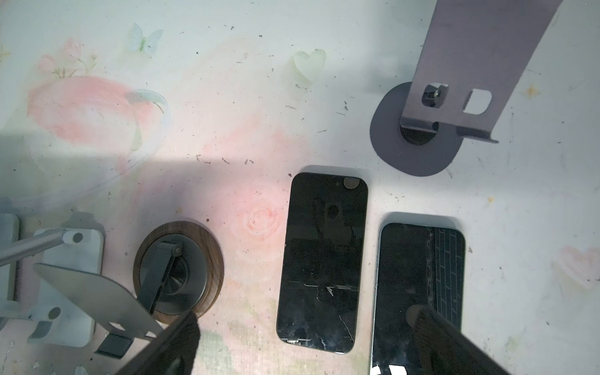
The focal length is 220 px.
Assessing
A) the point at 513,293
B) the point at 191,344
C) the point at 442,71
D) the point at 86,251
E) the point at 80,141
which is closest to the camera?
the point at 191,344

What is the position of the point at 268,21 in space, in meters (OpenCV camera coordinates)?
(-0.034, -0.169, 0.247)

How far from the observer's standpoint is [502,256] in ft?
0.643

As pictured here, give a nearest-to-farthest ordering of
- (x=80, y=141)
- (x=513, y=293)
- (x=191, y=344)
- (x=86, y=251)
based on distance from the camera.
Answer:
(x=191, y=344) → (x=513, y=293) → (x=86, y=251) → (x=80, y=141)

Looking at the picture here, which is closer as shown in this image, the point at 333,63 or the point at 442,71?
the point at 442,71

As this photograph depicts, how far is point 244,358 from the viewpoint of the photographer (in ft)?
0.696

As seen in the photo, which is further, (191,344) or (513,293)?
(513,293)

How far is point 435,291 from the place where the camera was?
0.193 metres

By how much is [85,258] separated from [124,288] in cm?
16.1

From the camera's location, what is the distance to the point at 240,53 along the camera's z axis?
247 mm

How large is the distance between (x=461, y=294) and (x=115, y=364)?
1.114 ft

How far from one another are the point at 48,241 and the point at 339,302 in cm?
27.9

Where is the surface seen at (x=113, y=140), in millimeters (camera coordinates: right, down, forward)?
(-212, -49, 255)

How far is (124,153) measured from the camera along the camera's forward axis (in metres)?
0.251

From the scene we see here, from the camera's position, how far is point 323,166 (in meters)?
0.223

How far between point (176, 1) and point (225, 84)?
11.8cm

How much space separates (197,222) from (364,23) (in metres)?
0.259

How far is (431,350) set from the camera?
8.0cm

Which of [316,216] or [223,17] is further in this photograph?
[223,17]

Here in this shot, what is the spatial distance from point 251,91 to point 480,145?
231mm

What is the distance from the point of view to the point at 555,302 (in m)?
0.187

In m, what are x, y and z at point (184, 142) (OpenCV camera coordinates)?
(-0.126, -0.045, 0.244)

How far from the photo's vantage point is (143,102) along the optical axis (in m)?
0.255
